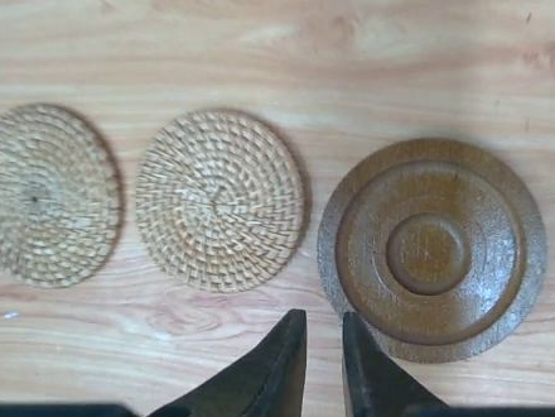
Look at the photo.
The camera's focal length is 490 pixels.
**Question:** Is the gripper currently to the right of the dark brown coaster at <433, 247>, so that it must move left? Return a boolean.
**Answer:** false

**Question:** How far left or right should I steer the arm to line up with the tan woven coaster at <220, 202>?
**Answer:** left by 60 mm

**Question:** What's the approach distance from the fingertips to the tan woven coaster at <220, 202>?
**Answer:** 110 mm

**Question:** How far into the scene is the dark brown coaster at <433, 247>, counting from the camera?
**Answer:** 238 mm

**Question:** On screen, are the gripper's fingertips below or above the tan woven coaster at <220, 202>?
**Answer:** below

